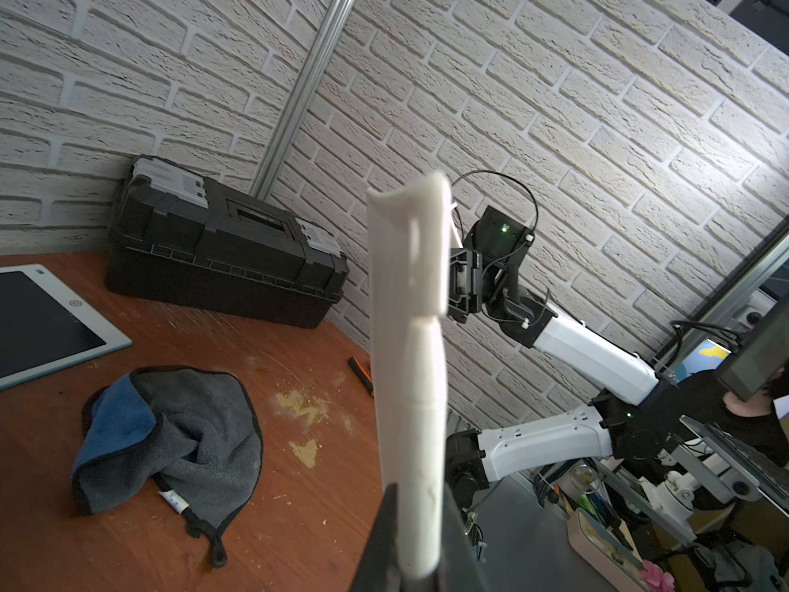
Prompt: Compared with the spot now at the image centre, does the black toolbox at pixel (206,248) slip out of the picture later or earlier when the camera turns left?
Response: later

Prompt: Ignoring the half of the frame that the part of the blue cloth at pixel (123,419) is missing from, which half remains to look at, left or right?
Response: left

